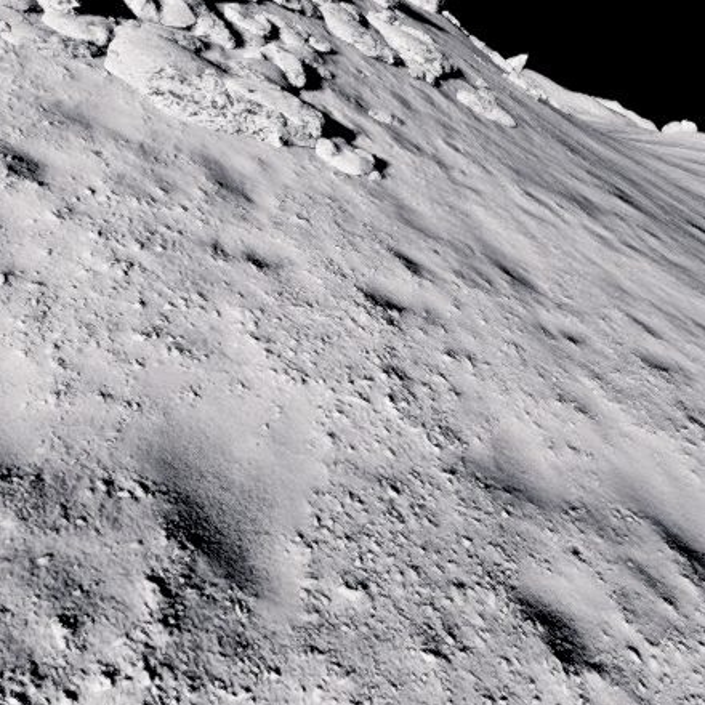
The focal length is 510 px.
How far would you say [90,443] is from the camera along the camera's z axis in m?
3.29

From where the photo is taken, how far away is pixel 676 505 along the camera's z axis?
487 centimetres

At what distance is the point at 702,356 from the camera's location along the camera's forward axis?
778 cm

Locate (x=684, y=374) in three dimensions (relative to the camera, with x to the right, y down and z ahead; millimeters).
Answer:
(4677, 300, 7026)

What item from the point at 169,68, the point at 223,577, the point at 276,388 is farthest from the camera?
the point at 169,68

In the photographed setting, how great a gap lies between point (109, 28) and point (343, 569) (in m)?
8.09

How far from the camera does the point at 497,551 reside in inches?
147

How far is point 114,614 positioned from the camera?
8.64ft

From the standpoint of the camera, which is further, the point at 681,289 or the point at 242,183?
the point at 681,289

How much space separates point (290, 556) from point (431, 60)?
50.7 feet

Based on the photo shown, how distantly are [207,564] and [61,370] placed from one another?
5.57 feet

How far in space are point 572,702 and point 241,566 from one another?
2.16 m

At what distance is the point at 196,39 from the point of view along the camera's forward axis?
8.51 metres

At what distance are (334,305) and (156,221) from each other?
1.90 m

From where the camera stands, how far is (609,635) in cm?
352

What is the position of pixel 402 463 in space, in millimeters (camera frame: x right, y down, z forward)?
(407, 880, 4062)

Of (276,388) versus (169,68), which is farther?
(169,68)

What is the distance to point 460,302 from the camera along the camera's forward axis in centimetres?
615

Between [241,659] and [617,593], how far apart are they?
9.28 feet

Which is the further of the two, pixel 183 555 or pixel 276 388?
pixel 276 388

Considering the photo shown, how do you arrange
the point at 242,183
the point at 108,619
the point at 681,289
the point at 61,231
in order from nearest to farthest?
the point at 108,619, the point at 61,231, the point at 242,183, the point at 681,289

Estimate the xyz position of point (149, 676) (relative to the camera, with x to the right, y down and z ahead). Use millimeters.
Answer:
(-956, 1537, 2491)

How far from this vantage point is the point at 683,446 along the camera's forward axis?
18.7 ft
